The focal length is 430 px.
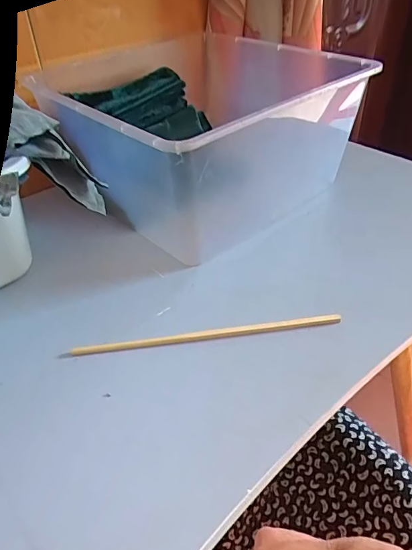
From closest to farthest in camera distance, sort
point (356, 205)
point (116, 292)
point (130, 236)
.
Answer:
1. point (116, 292)
2. point (130, 236)
3. point (356, 205)

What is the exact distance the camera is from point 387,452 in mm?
486

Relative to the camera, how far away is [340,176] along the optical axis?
1.853 feet

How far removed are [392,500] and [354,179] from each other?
381 millimetres

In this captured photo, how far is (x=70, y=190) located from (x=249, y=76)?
0.375 meters

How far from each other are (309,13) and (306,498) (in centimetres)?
63.7

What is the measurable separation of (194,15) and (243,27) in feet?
0.255

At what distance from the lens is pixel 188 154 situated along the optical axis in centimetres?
34.5

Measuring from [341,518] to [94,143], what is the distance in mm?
466

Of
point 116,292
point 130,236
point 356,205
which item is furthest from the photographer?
point 356,205

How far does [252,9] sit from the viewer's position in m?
0.626

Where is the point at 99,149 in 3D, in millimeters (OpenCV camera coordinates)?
(-106, -125, 431)

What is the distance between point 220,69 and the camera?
2.208 feet

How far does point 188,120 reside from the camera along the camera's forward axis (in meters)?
0.571

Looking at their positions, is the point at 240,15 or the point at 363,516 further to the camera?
the point at 240,15

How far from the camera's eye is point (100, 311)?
1.319ft

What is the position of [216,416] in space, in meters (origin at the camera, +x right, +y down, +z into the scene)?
(0.014, 0.202, 0.618)

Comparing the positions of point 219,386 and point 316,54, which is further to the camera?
point 219,386

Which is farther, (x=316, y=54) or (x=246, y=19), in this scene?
(x=246, y=19)

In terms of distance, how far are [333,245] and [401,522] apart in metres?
0.330

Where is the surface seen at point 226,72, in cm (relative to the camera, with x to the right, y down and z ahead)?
(3.1, -31.4, 67.2)

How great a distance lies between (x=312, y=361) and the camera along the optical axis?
2.127 ft

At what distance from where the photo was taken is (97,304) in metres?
0.409
